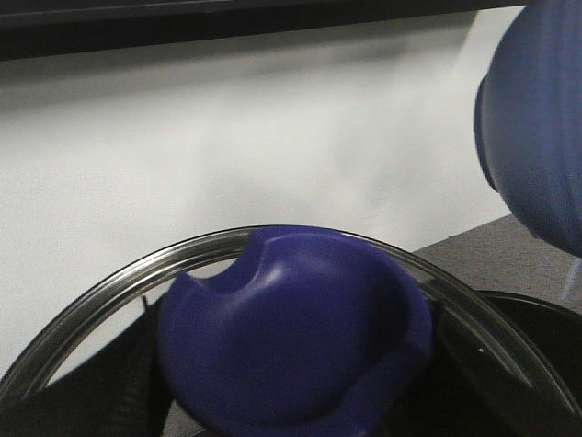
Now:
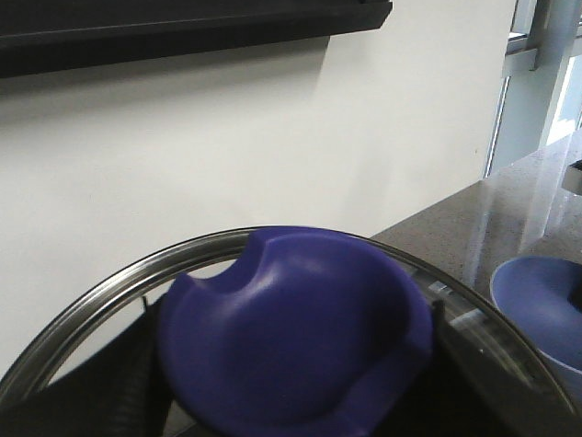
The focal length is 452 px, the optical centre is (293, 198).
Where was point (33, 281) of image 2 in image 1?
[186, 229]
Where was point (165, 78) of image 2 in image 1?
[314, 50]
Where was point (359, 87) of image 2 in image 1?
hidden
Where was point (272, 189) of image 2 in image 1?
[394, 165]
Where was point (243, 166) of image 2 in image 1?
[370, 140]
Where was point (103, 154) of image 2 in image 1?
[254, 118]
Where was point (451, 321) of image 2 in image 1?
on the gripper
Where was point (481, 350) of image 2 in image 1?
on the gripper
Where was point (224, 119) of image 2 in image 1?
[360, 92]
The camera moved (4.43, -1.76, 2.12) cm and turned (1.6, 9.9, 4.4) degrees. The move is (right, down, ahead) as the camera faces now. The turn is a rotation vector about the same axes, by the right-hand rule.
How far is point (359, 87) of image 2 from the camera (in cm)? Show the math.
Match in image 1: hidden, so can't triangulate
Depth by eye ≈ 52.7 cm
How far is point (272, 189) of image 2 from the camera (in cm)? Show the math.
Match in image 1: (394, 165)
Lens distortion: small
With the camera's turn undone = (394, 165) rotated by (-1.6, -9.9, -4.4) degrees = (312, 174)
Disparity in x = 312 − 272 = 40 px
Pixels from centre = 312 − 293 = 19 px
Depth = (focal length × move right − pixels from centre × move ahead) / disparity = (452 × 4.43 − 19 × 2.12) / 40 = (2002.36 − 40.28) / 40 = 1962.08 / 40 = 49.1 cm
